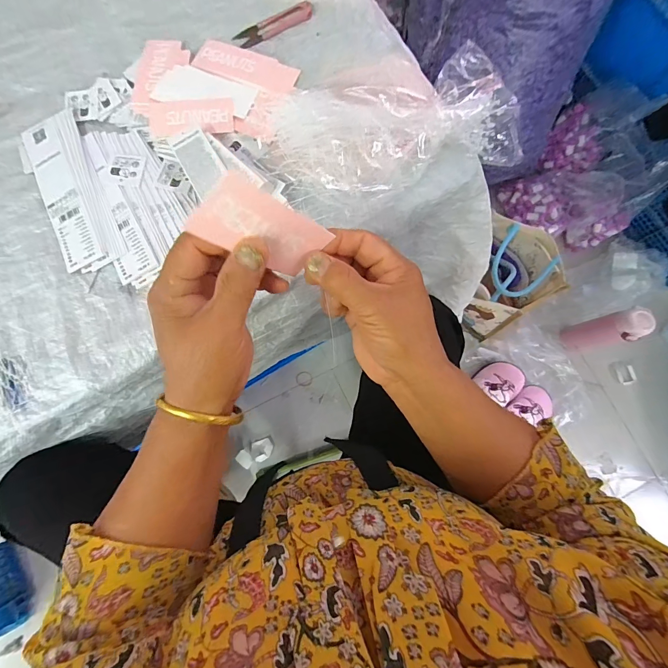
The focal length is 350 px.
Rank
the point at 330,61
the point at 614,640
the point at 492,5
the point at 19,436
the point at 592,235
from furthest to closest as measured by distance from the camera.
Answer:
the point at 592,235 → the point at 492,5 → the point at 330,61 → the point at 19,436 → the point at 614,640

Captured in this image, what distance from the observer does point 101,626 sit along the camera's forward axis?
223 millimetres

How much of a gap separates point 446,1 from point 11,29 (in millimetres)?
741

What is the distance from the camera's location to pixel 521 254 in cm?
78.3

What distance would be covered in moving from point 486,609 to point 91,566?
24.6 cm

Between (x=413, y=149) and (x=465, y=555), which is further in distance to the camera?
(x=413, y=149)

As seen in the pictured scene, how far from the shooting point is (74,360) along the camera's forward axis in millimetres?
358

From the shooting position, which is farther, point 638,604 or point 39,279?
point 39,279

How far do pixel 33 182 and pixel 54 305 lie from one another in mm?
154

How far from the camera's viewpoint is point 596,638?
15.7 centimetres

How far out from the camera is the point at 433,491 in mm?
283

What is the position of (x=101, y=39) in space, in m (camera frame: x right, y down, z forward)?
(-0.286, -0.362, 0.428)

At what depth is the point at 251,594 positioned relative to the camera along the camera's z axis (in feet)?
0.69

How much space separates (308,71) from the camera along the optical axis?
41.8 cm

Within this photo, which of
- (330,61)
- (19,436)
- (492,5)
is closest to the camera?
(19,436)

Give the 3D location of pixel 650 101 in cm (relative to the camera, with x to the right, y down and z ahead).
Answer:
(64.8, -47.6, 71.2)

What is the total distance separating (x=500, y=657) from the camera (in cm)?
16.1

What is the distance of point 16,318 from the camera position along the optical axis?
1.207ft

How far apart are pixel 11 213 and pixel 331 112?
0.37 metres

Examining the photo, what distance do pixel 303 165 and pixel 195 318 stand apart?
0.25 metres

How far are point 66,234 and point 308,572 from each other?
41.4cm

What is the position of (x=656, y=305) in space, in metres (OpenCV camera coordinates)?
(0.844, -0.075, 0.909)
